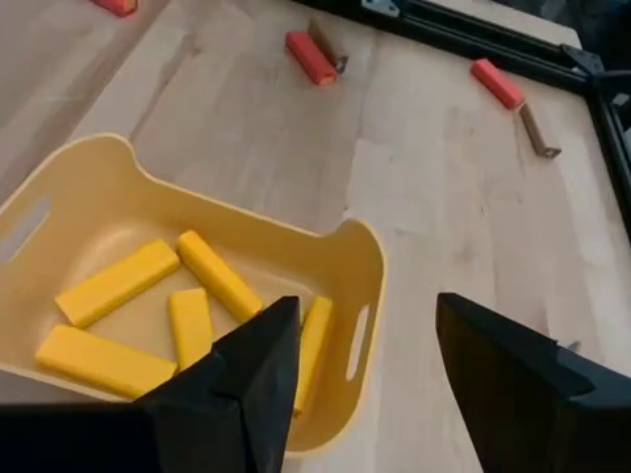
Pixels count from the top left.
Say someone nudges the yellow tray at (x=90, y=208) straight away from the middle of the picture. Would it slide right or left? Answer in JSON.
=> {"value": "left"}
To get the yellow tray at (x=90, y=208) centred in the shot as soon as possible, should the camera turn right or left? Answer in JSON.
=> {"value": "left"}
